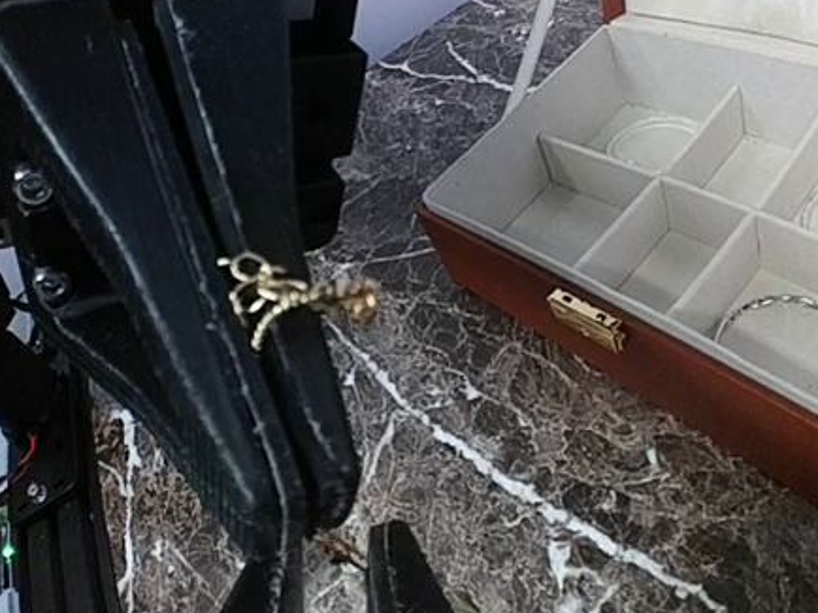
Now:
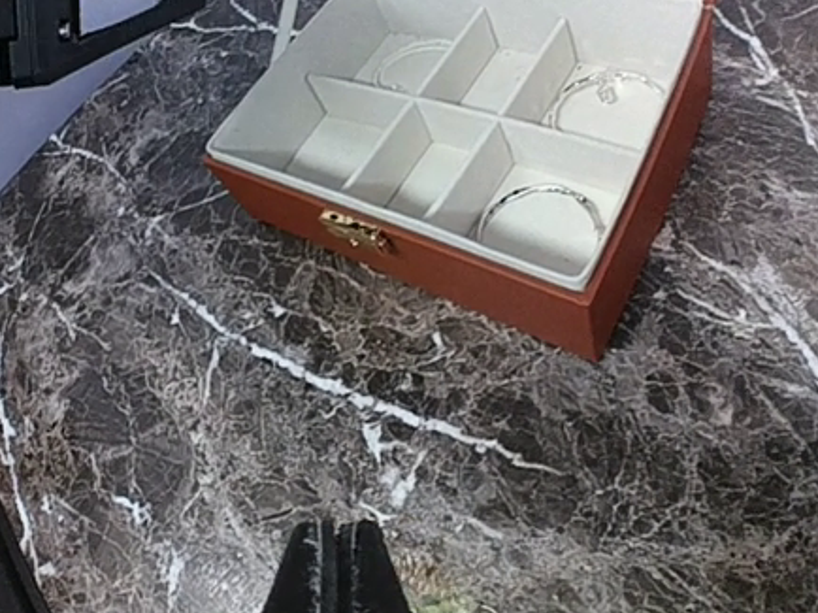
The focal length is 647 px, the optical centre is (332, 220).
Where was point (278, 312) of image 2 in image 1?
[471, 394]
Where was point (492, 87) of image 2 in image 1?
[738, 178]
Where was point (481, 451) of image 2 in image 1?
[681, 596]
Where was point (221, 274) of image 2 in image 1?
[411, 340]
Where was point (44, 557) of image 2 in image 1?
[141, 605]
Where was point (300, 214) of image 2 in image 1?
[521, 288]
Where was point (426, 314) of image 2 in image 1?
[644, 425]
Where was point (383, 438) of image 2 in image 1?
[571, 562]
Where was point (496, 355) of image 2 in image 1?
[717, 486]
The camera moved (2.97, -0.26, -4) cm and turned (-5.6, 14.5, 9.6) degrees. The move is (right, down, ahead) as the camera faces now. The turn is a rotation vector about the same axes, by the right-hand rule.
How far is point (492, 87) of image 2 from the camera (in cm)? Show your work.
Same point in image 1: (738, 178)
Lens distortion: too large to triangulate
Depth ~ 37.3 cm
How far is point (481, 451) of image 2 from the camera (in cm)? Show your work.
Same point in image 1: (681, 596)
Lens distortion: too large to triangulate
Depth ~ 26.1 cm
